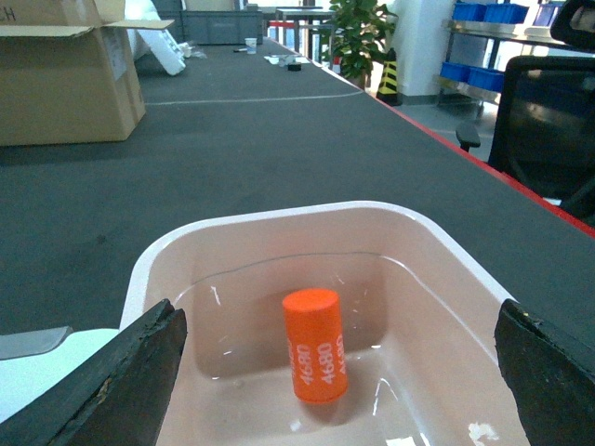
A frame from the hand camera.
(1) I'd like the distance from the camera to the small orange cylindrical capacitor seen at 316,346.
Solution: 11.9in
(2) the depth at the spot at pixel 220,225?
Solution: 11.9in
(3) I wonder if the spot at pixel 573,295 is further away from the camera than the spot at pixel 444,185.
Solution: No
